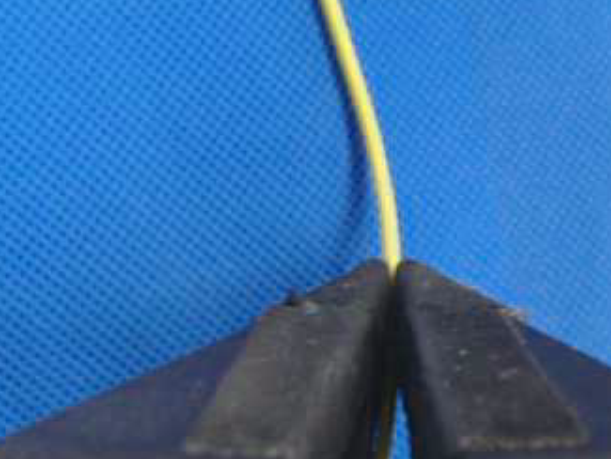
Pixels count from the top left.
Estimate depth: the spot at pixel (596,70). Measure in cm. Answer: Estimated at 16.2 cm.
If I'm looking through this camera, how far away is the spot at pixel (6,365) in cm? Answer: Estimated at 13.7 cm.
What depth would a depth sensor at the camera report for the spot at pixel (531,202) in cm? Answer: Its depth is about 15.6 cm.
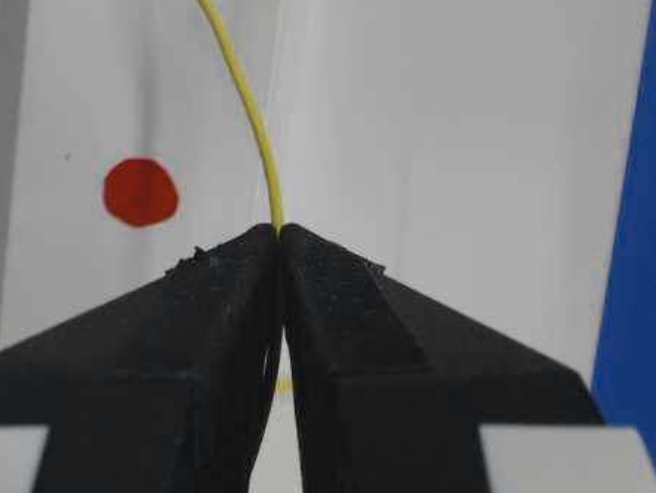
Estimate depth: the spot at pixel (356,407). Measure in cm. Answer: Estimated at 7.4 cm.
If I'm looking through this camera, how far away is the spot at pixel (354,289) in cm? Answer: Estimated at 11.4 cm.
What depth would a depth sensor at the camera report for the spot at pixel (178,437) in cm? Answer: Its depth is about 6.8 cm.
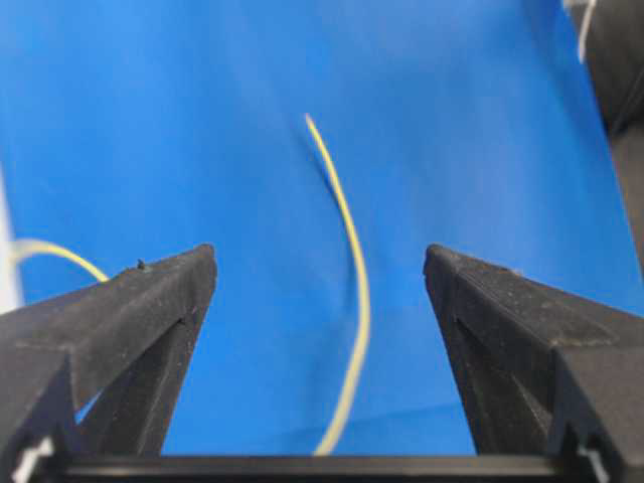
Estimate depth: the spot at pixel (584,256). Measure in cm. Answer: Estimated at 32.5 cm.
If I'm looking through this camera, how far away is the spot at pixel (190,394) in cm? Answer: Estimated at 27.9 cm.
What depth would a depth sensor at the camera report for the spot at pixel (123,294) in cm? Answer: Its depth is about 10.4 cm.
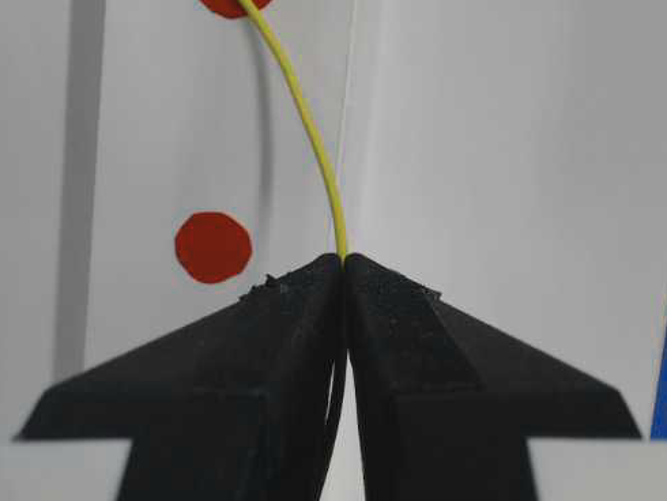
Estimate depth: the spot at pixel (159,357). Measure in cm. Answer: Estimated at 8.9 cm.
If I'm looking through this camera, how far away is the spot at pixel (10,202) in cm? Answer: Estimated at 19.9 cm.
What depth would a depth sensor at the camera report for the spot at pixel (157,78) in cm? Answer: Its depth is about 18.3 cm.
